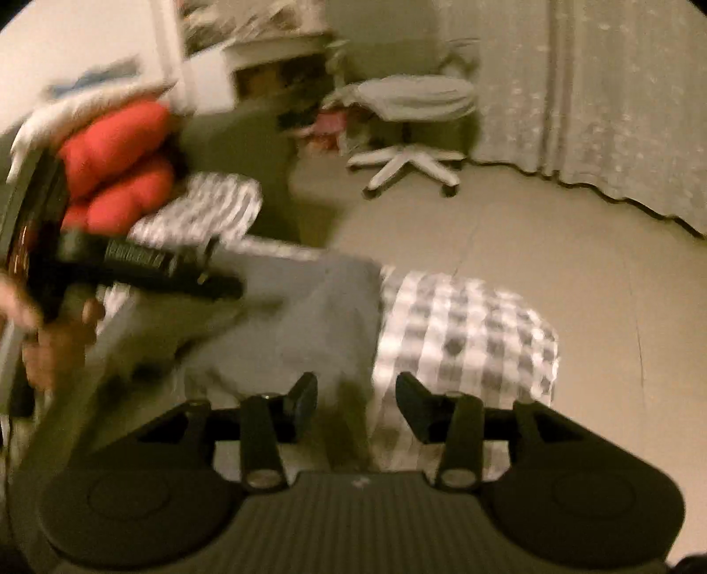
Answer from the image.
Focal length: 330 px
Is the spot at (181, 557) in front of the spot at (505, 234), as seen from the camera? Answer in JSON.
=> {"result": true}
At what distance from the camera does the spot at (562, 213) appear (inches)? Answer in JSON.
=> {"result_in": 45}
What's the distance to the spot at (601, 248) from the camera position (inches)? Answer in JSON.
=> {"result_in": 39}
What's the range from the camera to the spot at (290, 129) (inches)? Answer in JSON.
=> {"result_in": 64}
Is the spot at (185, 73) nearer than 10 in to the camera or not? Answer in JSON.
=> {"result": false}
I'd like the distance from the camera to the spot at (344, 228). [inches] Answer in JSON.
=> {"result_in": 46}
